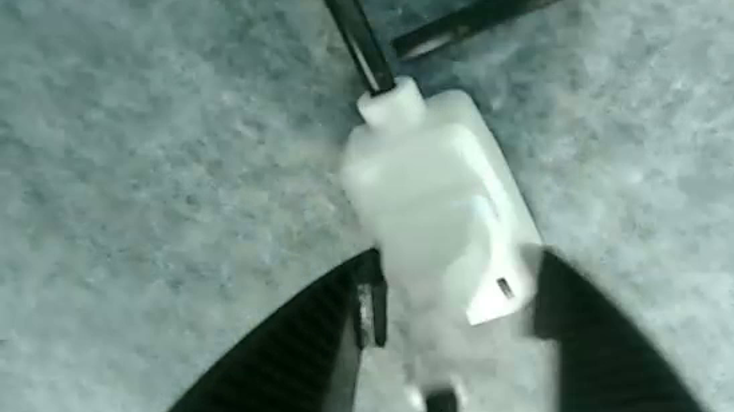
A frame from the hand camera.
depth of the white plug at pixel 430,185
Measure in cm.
11.1 centimeters.
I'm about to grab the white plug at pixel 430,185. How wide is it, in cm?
2.9 centimeters.
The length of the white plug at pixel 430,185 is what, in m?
0.049 meters.
